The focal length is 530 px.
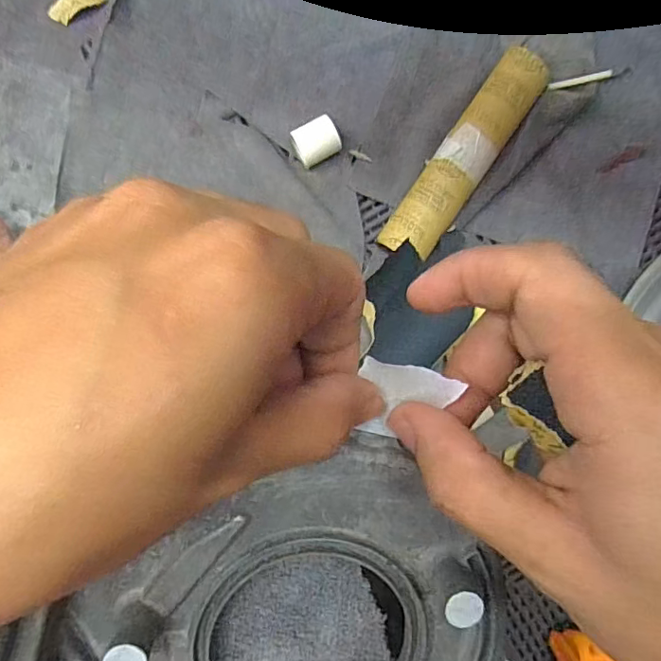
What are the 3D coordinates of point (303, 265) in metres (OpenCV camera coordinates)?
(-0.006, -0.014, 0.113)

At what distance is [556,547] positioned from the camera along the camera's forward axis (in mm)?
126

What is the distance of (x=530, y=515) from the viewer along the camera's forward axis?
0.430 feet

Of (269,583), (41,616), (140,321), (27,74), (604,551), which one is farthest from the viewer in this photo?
(27,74)

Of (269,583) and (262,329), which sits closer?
(262,329)

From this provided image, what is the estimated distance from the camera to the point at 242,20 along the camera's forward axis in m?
0.656

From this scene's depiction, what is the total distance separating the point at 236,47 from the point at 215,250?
0.653 metres

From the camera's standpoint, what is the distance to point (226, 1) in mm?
651

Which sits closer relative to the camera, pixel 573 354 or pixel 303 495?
pixel 573 354

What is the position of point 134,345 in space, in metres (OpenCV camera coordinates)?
(-0.034, 0.003, 0.091)

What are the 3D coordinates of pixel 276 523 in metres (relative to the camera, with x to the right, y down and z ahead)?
(-0.017, 0.061, 0.168)

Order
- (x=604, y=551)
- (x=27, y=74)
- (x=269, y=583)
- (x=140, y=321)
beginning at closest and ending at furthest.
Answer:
1. (x=140, y=321)
2. (x=604, y=551)
3. (x=269, y=583)
4. (x=27, y=74)

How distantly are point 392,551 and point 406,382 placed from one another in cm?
5.8

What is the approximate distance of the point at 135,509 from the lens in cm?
9.4

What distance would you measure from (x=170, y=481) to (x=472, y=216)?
0.646 metres

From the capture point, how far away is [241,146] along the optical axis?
66.0 cm

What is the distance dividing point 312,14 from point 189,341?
2.281 feet

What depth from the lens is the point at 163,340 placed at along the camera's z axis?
93 millimetres

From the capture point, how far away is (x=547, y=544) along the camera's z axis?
12.7 centimetres

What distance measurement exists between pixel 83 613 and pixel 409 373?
0.414ft

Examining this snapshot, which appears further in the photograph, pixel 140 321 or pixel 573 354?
pixel 573 354

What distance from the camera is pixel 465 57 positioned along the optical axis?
0.682 m

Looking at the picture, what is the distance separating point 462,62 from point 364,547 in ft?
2.219
